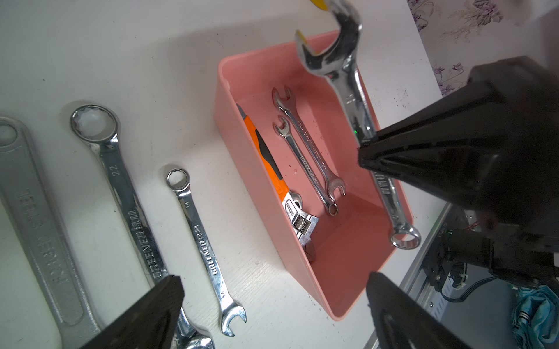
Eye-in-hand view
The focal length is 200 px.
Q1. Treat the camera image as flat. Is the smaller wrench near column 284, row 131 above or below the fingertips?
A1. above

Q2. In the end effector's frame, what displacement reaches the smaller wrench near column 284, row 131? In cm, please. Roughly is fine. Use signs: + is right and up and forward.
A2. (+1, +2, +19)

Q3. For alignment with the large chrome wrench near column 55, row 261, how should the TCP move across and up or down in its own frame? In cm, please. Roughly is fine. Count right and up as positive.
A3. (-17, -4)

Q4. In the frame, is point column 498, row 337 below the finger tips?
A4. yes

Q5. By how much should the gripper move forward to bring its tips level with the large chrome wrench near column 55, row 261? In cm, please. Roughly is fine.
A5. 4

